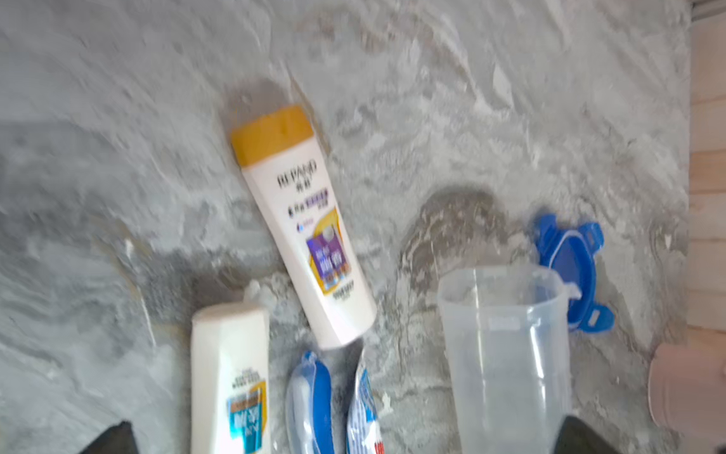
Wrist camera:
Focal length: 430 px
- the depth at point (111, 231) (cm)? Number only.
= 18
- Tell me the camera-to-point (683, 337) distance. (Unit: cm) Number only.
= 57
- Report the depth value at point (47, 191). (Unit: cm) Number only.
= 17
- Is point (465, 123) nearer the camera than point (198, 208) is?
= No
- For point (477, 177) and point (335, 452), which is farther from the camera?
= point (477, 177)
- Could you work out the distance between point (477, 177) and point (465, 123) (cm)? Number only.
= 4
